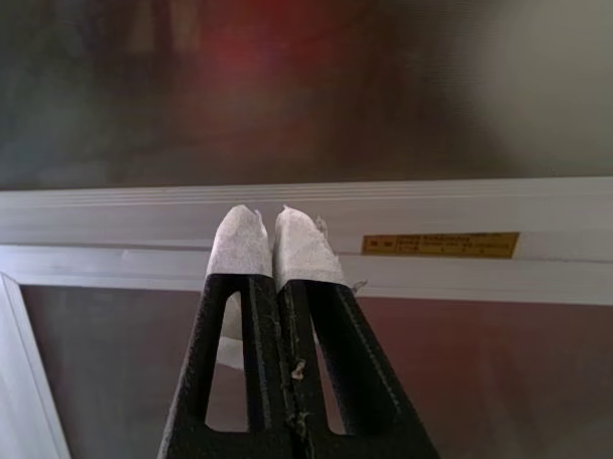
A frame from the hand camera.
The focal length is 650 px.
The distance between the camera and the yellow label @ (439,245) comes out to 39.3 cm.
Taking depth into account, the yellow label @ (439,245) and the spot at pixel (128,46) are 20.8 cm apart.
The spot at pixel (70,10) sits 31.9 cm from the camera.
Seen from the camera, the spot at pixel (12,384) lies at a depth of 47.0 cm.
The direct distance between the spot at pixel (144,54) and the spot at pixel (70,10) works out to 4.3 cm.
From where the picture was taken, the spot at pixel (128,46) is about 33.3 cm away.
From the spot at pixel (12,384) to the spot at pixel (26,277) it is 11.6 cm.
